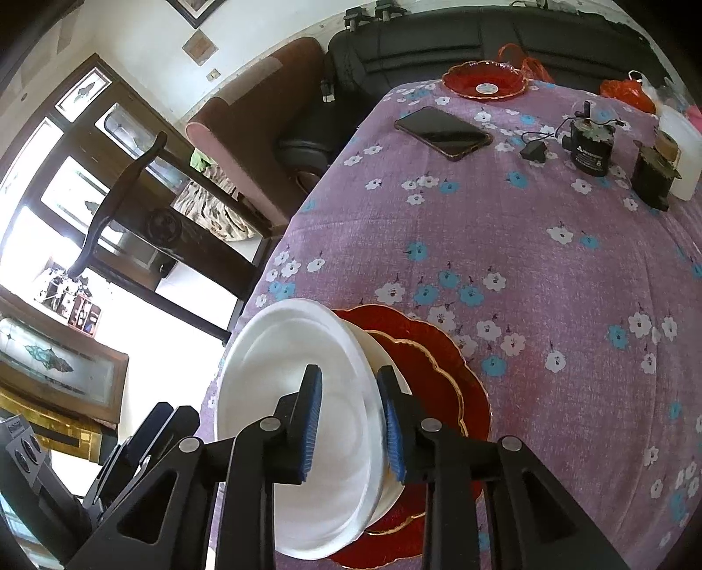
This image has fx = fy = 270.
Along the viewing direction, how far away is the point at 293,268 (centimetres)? 30.7 centimetres.
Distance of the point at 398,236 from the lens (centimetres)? 27.0 centimetres.
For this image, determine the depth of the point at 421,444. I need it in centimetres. 7.1 centimetres.
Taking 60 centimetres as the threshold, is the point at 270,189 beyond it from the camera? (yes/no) Yes.
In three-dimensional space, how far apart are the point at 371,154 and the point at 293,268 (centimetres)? 20.6 centimetres.
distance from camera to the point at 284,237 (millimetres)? 349 millimetres.
